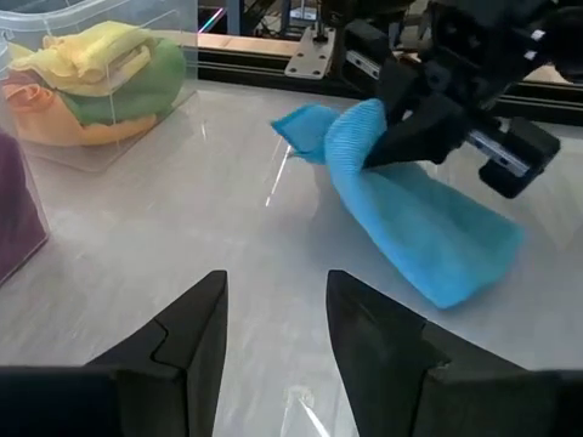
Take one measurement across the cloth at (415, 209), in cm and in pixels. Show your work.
Physical size ≈ 18.2 cm
Edges: (305, 107), (494, 282)
Size in pixels = √((494 − 305)² + (282 − 107)²) = 258 px
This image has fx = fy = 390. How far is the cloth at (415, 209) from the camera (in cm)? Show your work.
Distance = focal length × physical size / size in pixels = 390 × 18.2 / 258 = 27.5 cm
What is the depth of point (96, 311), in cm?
27.6
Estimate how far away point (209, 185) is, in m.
0.379
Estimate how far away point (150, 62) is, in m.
0.403
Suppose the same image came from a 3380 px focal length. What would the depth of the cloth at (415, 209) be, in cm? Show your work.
Distance = focal length × physical size / size in pixels = 3380 × 18.2 / 258 = 238.4 cm
